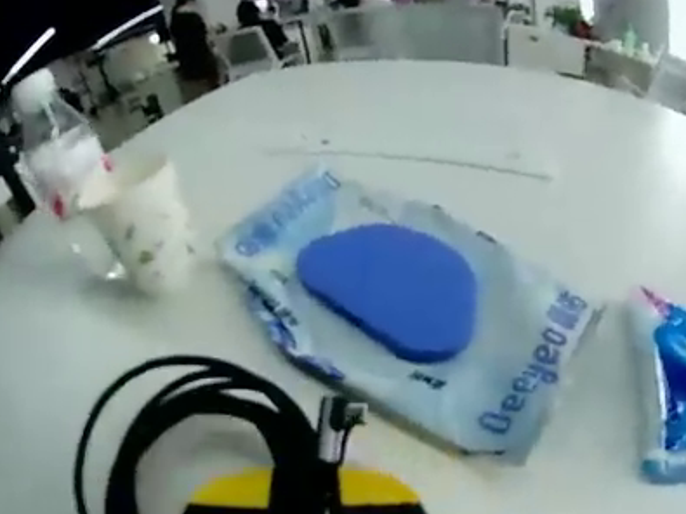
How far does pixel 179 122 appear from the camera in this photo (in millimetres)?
646

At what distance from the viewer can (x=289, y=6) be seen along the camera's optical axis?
2823 mm

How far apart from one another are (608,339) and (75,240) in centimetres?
35.7

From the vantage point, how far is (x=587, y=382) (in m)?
0.138

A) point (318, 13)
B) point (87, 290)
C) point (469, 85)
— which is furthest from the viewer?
point (318, 13)

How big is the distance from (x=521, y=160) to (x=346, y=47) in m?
2.327

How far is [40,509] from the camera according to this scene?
106 mm

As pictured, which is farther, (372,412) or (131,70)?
(131,70)

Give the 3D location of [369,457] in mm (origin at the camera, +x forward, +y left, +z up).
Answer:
(130, -12, -80)

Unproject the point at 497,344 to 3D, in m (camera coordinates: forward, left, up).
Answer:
(0.153, -0.072, -0.038)

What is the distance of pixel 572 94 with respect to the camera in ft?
1.747

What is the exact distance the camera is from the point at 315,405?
152mm

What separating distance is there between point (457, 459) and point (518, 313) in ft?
0.242

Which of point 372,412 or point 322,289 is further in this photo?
point 322,289

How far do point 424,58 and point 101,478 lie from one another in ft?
4.131

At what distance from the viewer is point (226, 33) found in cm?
230.1

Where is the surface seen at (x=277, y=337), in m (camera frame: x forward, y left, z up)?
(0.177, 0.033, -0.040)

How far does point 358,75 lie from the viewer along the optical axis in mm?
689

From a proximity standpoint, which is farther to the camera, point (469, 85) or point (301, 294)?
point (469, 85)

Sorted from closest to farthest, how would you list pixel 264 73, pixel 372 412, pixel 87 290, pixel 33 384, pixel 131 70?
pixel 372 412, pixel 33 384, pixel 87 290, pixel 264 73, pixel 131 70

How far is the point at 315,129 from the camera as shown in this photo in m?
0.436

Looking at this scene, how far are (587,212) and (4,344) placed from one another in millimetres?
506

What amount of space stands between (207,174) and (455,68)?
0.598 meters
